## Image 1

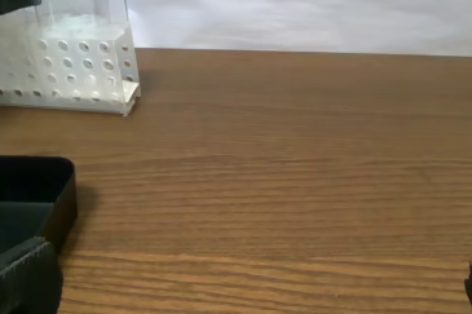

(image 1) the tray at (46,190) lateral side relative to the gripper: Left.
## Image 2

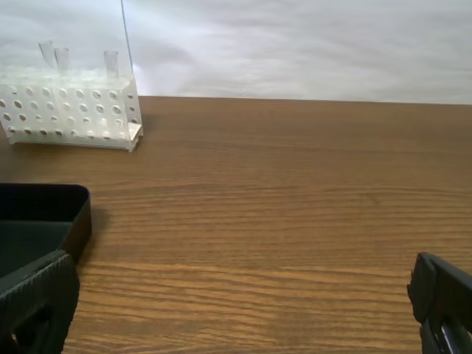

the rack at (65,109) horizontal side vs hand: Left.
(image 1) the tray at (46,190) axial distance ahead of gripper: 0.20 meters.
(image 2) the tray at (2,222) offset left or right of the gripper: 0.25 meters left.
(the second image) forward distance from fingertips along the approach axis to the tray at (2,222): 0.20 meters.
